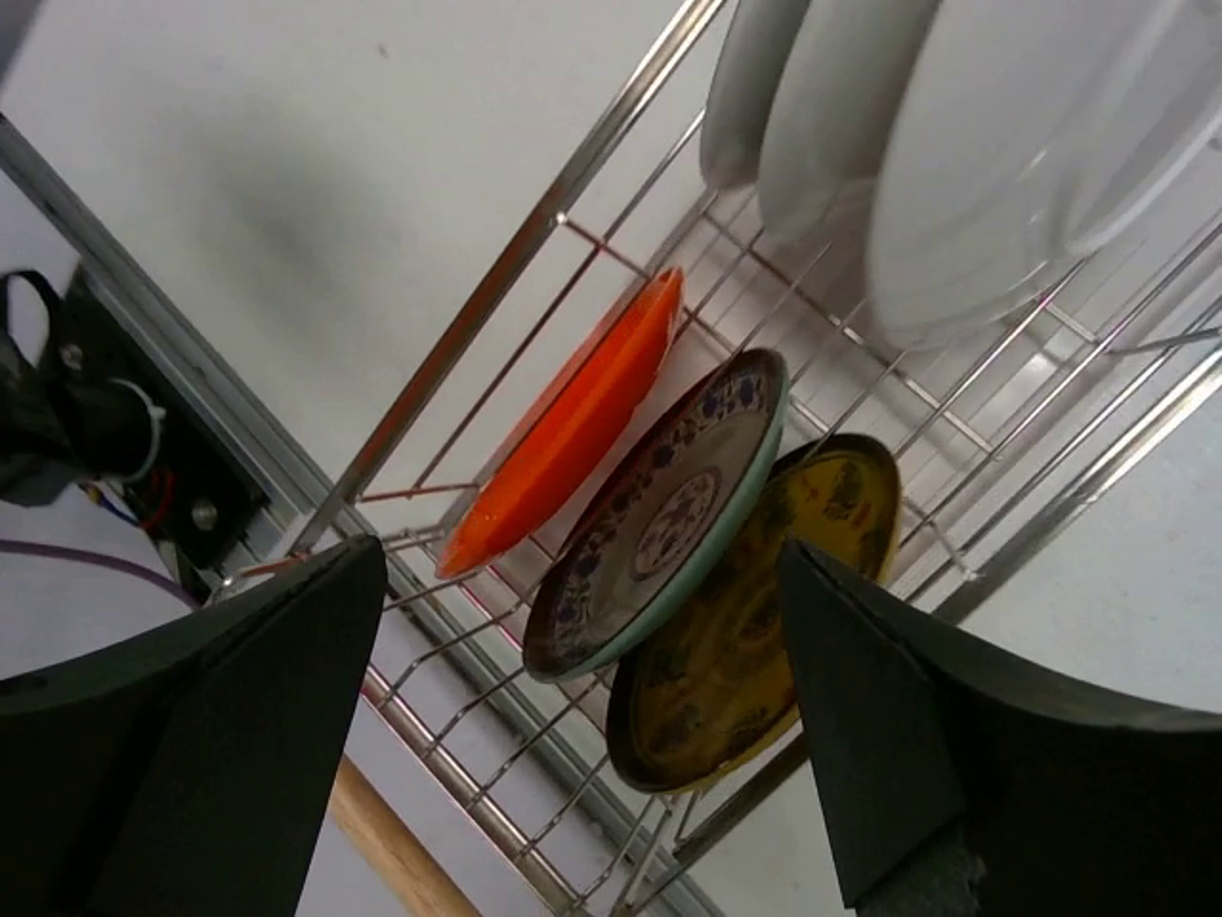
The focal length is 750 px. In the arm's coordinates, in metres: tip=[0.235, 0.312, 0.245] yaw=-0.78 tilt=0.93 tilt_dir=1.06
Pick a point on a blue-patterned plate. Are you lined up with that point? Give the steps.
Blue-patterned plate: at (669, 511)
Where the gripper would land if it went straight down: (712, 515)
Offset right in the picture ≈ -0.025 m
Offset up in the picture ≈ -0.001 m
Picture right, in the arm's axes = (cos(yaw), sin(yaw)) = (cos(-0.78), sin(-0.78)) = (0.711, -0.703)
Picture up, in the arm's axes = (-sin(yaw), cos(yaw)) = (0.703, 0.711)
Move = offset right × picture right + offset up × picture up = -0.025 × (0.711, -0.703) + (-0.001) × (0.703, 0.711) = (-0.018, 0.017) m
Goal = tip + move = (0.235, 0.312) + (-0.018, 0.017) = (0.217, 0.329) m
Distance to move = √((-0.018)² + 0.017²) = 0.025 m
Lined up (within 0.02 m)? 0.025 ≥ 0.02, so no
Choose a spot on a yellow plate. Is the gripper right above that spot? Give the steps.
Yellow plate: at (701, 696)
Where the gripper would land if it went straight down: (712, 515)
Offset right in the picture ≈ -0.006 m
Offset up in the picture ≈ -0.069 m
Picture right, in the arm's axes = (cos(yaw), sin(yaw)) = (cos(-0.78), sin(-0.78)) = (0.711, -0.703)
Picture up, in the arm's axes = (-sin(yaw), cos(yaw)) = (0.703, 0.711)
Move = offset right × picture right + offset up × picture up = -0.006 × (0.711, -0.703) + (-0.069) × (0.703, 0.711) = (-0.053, -0.045) m
Goal = tip + move = (0.235, 0.312) + (-0.053, -0.045) = (0.182, 0.267) m
Distance to move = √((-0.053)² + (-0.045)²) = 0.070 m
Lined up (within 0.02 m)? 0.070 ≥ 0.02, so no
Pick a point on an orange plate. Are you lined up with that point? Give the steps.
Orange plate: at (587, 419)
Where the gripper would land if it went straight down: (712, 515)
Offset right in the picture ≈ -0.034 m
Offset up in the picture ≈ 0.033 m
Picture right, in the arm's axes = (cos(yaw), sin(yaw)) = (cos(-0.78), sin(-0.78)) = (0.711, -0.703)
Picture up, in the arm's axes = (-sin(yaw), cos(yaw)) = (0.703, 0.711)
Move = offset right × picture right + offset up × picture up = -0.034 × (0.711, -0.703) + 0.033 × (0.703, 0.711) = (-0.001, 0.047) m
Goal = tip + move = (0.235, 0.312) + (-0.001, 0.047) = (0.234, 0.359) m
Distance to move = √((-0.001)² + 0.047²) = 0.047 m
Lined up (within 0.02 m)? 0.047 ≥ 0.02, so no
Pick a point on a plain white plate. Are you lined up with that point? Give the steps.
Plain white plate: at (760, 33)
Where the gripper would land if it went straight down: (712, 515)
Offset right in the picture ≈ 0.032 m
Offset up in the picture ≈ 0.112 m
Picture right, in the arm's axes = (cos(yaw), sin(yaw)) = (cos(-0.78), sin(-0.78)) = (0.711, -0.703)
Picture up, in the arm's axes = (-sin(yaw), cos(yaw)) = (0.703, 0.711)
Move = offset right × picture right + offset up × picture up = 0.032 × (0.711, -0.703) + 0.112 × (0.703, 0.711) = (0.101, 0.057) m
Goal = tip + move = (0.235, 0.312) + (0.101, 0.057) = (0.336, 0.369) m
Distance to move = √(0.101² + 0.057²) = 0.116 m
Lined up (within 0.02 m)? 0.116 ≥ 0.02, so no
